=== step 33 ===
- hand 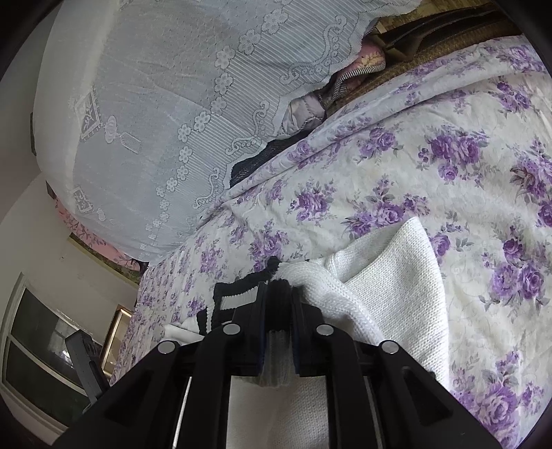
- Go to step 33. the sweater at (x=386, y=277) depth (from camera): 12.7 centimetres.
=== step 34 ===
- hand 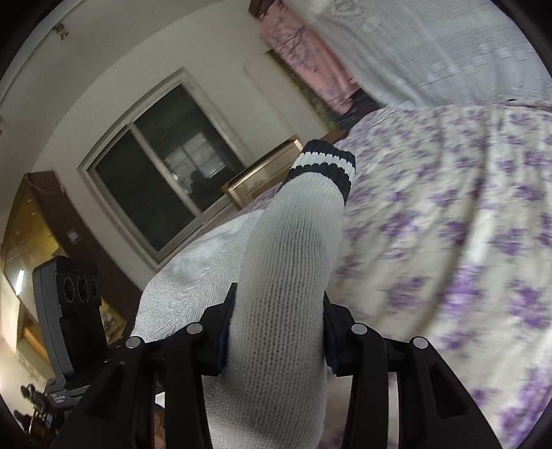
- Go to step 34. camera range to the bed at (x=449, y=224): 19.6 centimetres.
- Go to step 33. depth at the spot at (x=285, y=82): 31.5 centimetres.
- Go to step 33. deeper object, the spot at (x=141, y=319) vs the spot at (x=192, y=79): The spot at (x=141, y=319).
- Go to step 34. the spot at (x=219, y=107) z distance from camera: 126.6 centimetres.
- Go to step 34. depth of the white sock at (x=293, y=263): 9.4 centimetres.
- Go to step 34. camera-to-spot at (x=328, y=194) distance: 13.3 centimetres.
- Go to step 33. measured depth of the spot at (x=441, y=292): 9.0 centimetres.
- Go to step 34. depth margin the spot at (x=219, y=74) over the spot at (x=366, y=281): 93.5 centimetres.
